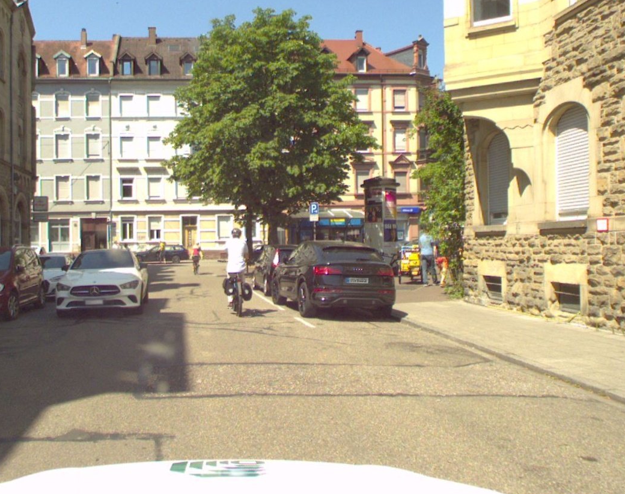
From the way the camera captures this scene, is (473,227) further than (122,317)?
Yes

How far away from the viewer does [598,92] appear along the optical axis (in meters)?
10.6

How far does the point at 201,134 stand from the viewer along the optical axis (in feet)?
73.7

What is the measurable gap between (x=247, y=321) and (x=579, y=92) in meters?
7.07

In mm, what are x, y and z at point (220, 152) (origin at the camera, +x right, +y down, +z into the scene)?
(-3699, -3616, 22157)

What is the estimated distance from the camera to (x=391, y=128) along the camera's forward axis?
53340 millimetres

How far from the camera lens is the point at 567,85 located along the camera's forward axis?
11325mm

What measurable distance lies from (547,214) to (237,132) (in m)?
12.3

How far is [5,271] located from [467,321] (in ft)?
30.5

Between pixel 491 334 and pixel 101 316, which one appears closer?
pixel 491 334

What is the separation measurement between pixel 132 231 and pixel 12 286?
38624 mm

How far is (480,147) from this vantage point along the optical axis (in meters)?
14.3

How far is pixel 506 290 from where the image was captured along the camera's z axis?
13.3 m

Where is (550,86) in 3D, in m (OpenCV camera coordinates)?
(4.22, -2.94, 11.72)

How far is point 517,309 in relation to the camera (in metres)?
12.9

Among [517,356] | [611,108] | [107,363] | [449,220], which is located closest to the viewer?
[107,363]

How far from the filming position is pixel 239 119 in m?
21.3

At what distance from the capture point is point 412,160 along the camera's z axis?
5382 centimetres

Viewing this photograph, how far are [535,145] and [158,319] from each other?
26.5 ft

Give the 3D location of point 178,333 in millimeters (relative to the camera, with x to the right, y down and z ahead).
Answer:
(-2275, 1405, 9414)

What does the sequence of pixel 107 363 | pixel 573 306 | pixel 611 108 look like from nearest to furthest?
1. pixel 107 363
2. pixel 611 108
3. pixel 573 306

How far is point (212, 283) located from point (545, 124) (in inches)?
576

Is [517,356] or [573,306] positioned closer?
[517,356]
